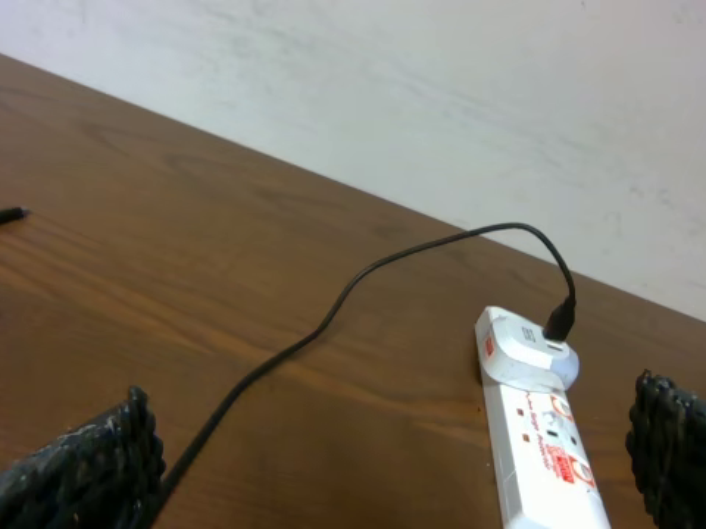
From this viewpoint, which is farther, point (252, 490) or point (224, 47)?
point (224, 47)

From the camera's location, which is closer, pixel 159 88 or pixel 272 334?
pixel 272 334

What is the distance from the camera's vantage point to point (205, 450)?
262 millimetres

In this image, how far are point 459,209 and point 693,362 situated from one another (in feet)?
1.053

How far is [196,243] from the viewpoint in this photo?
1.357ft

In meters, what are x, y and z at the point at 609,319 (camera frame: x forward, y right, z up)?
(0.535, 0.299, -0.064)

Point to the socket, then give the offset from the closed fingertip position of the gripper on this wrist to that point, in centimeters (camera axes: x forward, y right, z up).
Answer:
(543, 441), offset (21.2, 12.0, -8.3)

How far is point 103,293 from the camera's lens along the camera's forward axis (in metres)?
0.334

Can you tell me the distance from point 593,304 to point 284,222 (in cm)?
37.6

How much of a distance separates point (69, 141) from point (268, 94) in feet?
0.711

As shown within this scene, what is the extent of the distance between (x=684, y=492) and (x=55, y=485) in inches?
3.96

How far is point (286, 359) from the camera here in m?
0.335

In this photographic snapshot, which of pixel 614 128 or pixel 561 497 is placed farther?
pixel 614 128

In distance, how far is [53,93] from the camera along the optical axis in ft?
1.863

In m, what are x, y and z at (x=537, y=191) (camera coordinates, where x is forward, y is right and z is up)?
(0.582, 0.231, 0.091)

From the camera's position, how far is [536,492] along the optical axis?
272 mm

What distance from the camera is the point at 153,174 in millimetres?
485

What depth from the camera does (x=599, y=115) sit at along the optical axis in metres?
0.526
